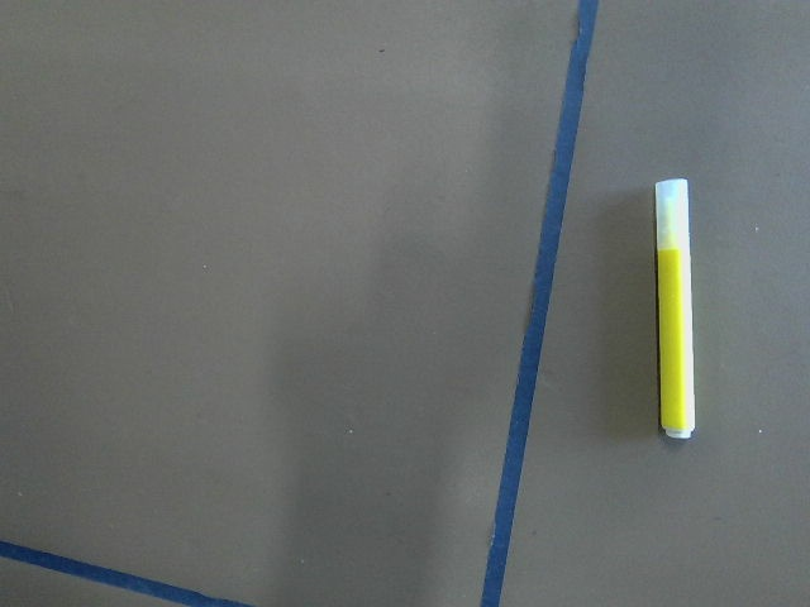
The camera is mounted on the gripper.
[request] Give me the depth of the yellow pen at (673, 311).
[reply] 30.2 centimeters
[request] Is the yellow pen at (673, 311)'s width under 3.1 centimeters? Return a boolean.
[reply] true
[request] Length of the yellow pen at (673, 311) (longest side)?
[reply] 13.3 centimeters
